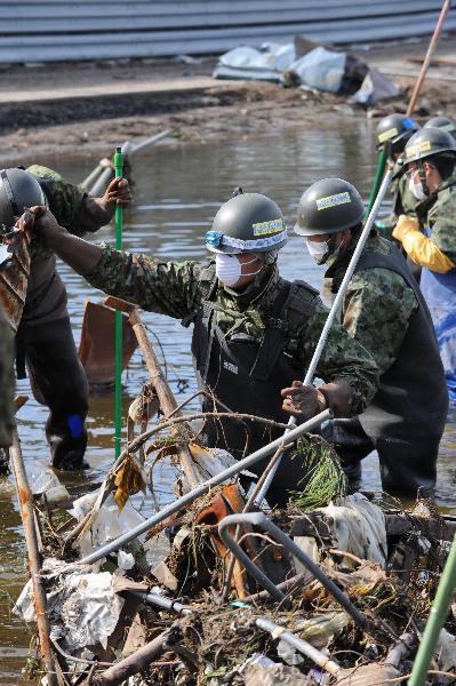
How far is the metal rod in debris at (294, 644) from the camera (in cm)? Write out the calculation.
Edges: (256, 619), (340, 672)
True size ≈ 32.3 cm
Size in pixels = √((340 - 256)² + (672 - 619)²) = 99 px
Focal length ≈ 1410 px
Depth = focal length × true size / size in pixels = 1410 × 32.3 / 99 = 460.0 cm
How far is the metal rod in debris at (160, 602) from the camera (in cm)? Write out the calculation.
Edges: (129, 590), (187, 614)
True size ≈ 22.2 cm
Size in pixels = √((187 - 129)² + (614 - 590)²) = 63 px
Depth = focal length × true size / size in pixels = 1410 × 22.2 / 63 = 496.9 cm
